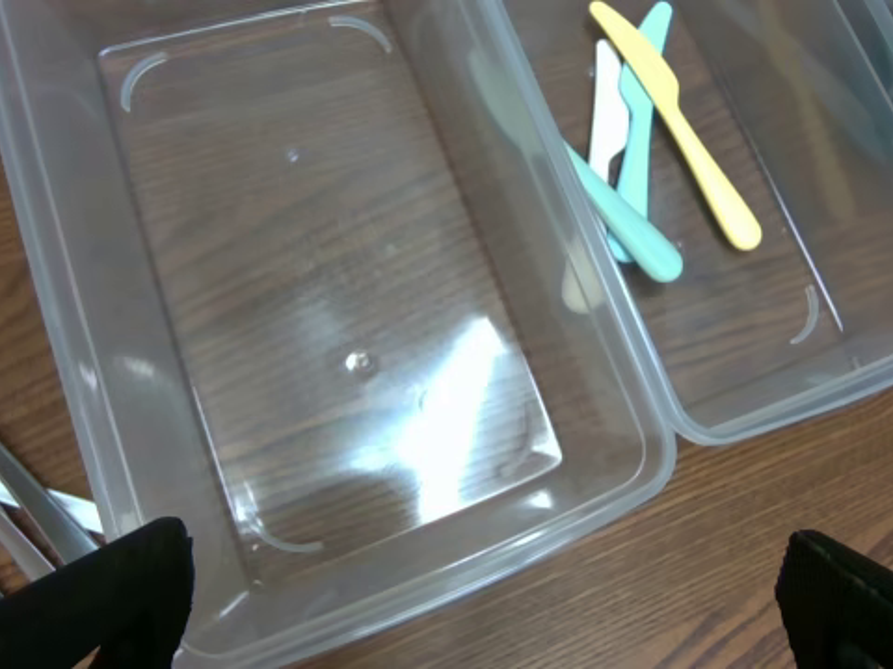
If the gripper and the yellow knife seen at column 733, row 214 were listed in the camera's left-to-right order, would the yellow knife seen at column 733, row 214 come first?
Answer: no
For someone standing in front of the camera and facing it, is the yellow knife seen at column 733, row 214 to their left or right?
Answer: left
